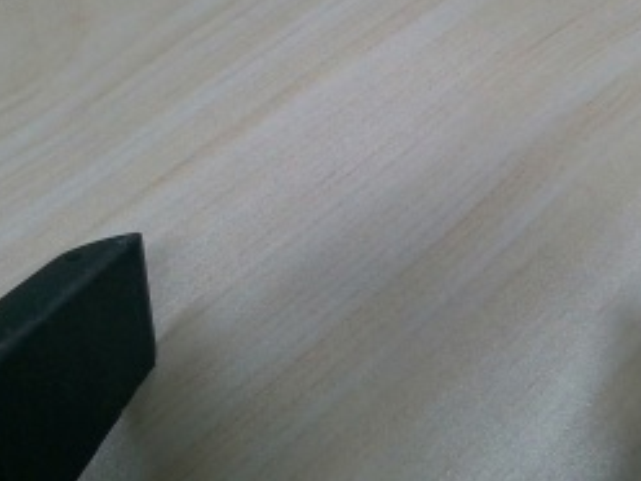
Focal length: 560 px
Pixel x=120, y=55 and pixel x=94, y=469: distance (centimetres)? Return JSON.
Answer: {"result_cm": 9.0}
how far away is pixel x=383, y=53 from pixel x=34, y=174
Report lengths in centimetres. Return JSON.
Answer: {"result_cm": 8.1}
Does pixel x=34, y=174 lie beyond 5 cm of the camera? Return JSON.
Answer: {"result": true}
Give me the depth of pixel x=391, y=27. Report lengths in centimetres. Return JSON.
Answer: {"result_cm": 13.3}
